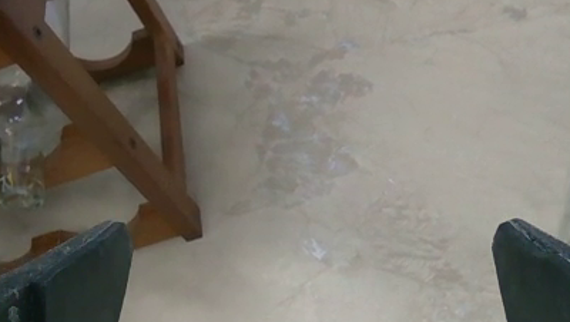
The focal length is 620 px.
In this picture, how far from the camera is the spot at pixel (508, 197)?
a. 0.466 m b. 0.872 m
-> a
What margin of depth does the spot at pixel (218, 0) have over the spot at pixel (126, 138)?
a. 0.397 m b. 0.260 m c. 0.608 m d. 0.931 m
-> b
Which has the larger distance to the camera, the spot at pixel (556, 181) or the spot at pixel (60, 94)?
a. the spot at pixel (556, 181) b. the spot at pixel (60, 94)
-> a
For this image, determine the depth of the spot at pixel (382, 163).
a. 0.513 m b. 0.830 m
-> a
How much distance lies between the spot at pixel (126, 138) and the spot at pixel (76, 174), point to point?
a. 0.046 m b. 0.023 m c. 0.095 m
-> a
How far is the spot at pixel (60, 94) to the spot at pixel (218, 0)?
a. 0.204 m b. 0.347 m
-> b
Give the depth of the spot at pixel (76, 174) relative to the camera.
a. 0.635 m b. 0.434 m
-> b
